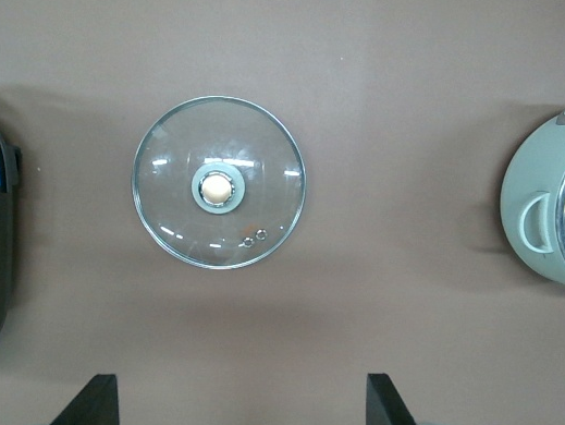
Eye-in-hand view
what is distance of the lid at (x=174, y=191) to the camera 23.1 inches
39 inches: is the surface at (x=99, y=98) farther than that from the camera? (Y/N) N
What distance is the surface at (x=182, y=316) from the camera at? 24.0 inches
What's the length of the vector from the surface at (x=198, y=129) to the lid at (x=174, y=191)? 3.6 inches
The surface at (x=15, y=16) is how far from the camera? 21.5 inches
